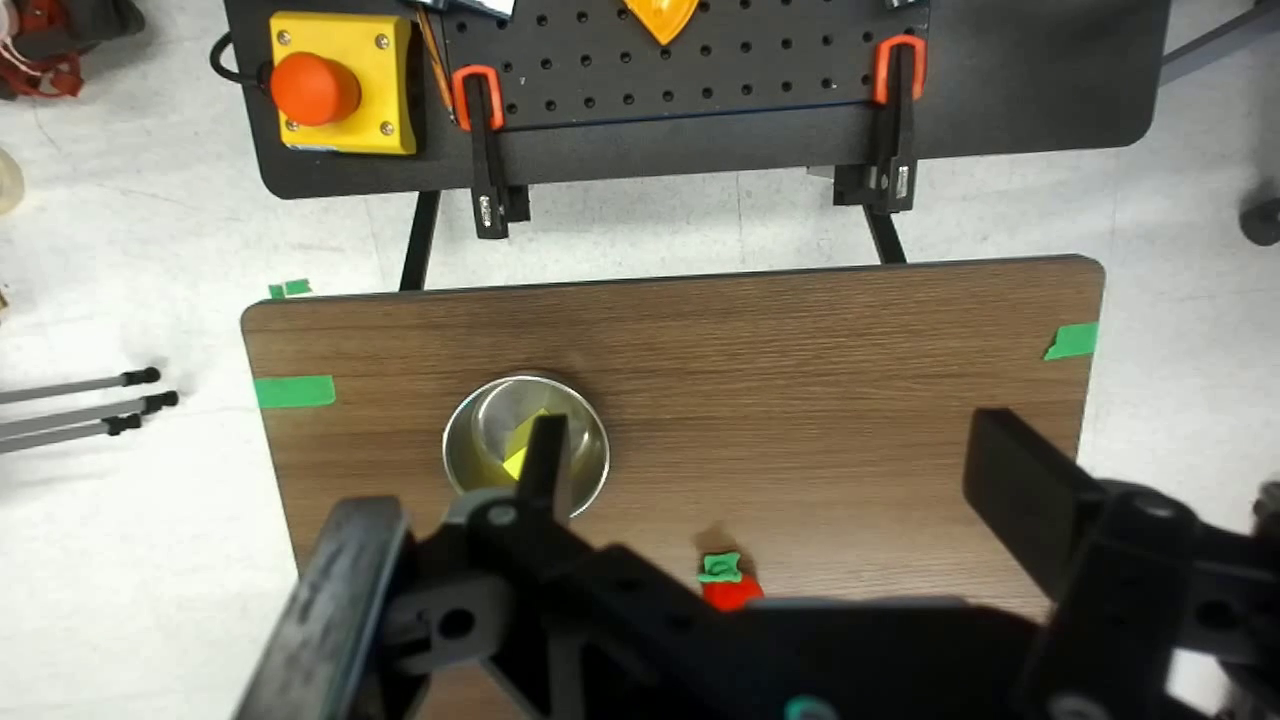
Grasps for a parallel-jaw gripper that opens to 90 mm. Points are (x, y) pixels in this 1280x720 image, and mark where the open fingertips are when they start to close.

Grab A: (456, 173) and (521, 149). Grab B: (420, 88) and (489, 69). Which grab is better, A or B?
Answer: A

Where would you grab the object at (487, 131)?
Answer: [[462, 155], [515, 144]]

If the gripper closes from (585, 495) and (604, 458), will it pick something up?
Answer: No

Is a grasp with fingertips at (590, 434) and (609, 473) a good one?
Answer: No

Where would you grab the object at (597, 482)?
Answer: [[577, 448], [622, 458]]

